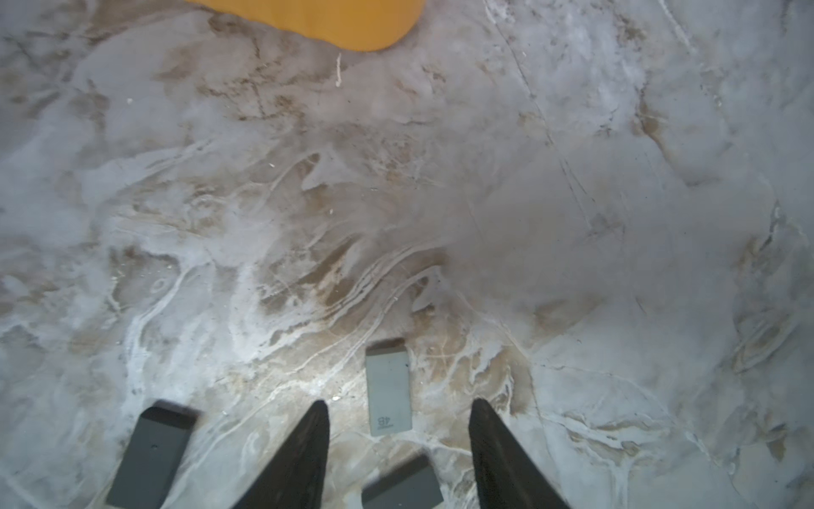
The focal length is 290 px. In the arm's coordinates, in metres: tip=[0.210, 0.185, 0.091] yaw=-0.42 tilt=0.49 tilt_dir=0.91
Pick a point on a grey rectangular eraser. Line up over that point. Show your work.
Grey rectangular eraser: pixel (386, 361)
Where the gripper would land: (387, 346)
Offset right in the image ≈ -0.001 m
Offset up in the image ≈ -0.007 m
Image right, in the arm's axes = (cos(yaw), sin(yaw)) = (cos(-0.42), sin(-0.42)) = (0.913, -0.408)
Image up, in the arm's axes = (-sin(yaw), cos(yaw)) = (0.408, 0.913)
Move = offset right * image right + offset up * image up = -0.001 * (0.913, -0.408) + (-0.007) * (0.408, 0.913) = (-0.004, -0.006) m
New position = tip + move = (0.210, 0.185) + (-0.004, -0.006) = (0.206, 0.179) m
Distance to move = sqrt((-0.004)^2 + (-0.006)^2) = 0.007 m
Already lined up (within 0.02 m)? 0.007 < 0.02, so yes
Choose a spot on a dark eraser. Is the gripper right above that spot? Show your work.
Dark eraser: pixel (162, 432)
Where the gripper would land: (387, 346)
Offset right in the image ≈ -0.117 m
Offset up in the image ≈ -0.036 m
Image right, in the arm's axes = (cos(yaw), sin(yaw)) = (cos(-0.42), sin(-0.42)) = (0.913, -0.408)
Image up, in the arm's axes = (-sin(yaw), cos(yaw)) = (0.408, 0.913)
Move = offset right * image right + offset up * image up = -0.117 * (0.913, -0.408) + (-0.036) * (0.408, 0.913) = (-0.122, 0.015) m
New position = tip + move = (0.210, 0.185) + (-0.122, 0.015) = (0.088, 0.200) m
Distance to move = sqrt((-0.122)^2 + 0.015^2) = 0.123 m
Lined up (within 0.02 m)? 0.123 >= 0.02, so no
